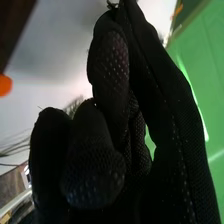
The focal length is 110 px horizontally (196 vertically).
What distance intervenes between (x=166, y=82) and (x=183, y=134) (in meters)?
0.018

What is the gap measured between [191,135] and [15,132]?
0.215 m

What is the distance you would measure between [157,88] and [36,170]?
71 millimetres

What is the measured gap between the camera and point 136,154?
96 millimetres

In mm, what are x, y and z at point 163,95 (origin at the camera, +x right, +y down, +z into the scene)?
(28, -5, 62)

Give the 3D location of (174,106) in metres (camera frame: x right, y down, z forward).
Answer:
(0.033, -0.001, 0.060)

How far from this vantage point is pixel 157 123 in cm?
6.6

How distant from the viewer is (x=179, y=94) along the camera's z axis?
0.061m

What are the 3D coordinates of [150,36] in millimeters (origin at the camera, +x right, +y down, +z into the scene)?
(23, -26, 69)

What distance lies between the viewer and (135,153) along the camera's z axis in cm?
9.7

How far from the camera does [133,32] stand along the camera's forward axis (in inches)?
2.76

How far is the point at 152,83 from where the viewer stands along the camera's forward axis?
6.5 cm

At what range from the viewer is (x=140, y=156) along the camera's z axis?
0.096 metres

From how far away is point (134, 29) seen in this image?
7.0 cm

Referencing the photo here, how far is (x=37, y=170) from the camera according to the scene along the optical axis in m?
0.060
